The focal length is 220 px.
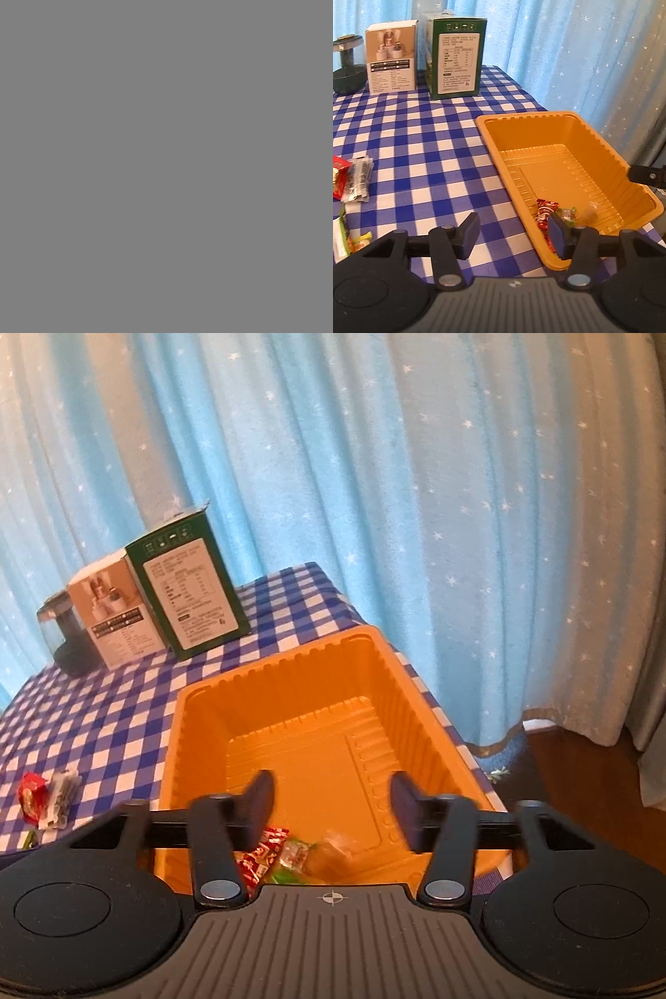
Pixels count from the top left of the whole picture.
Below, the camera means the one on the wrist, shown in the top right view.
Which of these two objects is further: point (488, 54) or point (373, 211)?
point (488, 54)

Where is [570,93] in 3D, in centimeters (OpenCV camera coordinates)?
(31.0, -32.5, 89.7)

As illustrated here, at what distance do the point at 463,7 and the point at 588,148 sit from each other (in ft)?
2.264

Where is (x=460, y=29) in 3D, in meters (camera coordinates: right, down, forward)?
(-0.091, -0.302, 0.417)

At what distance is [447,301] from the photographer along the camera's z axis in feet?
0.169

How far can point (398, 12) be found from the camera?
2.096 ft

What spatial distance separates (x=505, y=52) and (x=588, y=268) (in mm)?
841

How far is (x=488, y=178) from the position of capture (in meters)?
0.356

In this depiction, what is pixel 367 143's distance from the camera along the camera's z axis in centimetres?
37.1

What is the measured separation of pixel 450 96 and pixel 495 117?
0.212 metres

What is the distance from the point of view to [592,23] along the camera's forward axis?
67.3 centimetres

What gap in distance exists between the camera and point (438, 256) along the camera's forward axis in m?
0.074

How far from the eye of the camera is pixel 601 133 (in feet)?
3.821

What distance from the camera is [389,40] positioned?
0.435m

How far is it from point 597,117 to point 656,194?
55.7 centimetres

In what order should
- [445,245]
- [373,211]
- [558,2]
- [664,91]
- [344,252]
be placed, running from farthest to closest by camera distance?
1. [664,91]
2. [558,2]
3. [373,211]
4. [344,252]
5. [445,245]

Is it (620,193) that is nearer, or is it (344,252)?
(344,252)
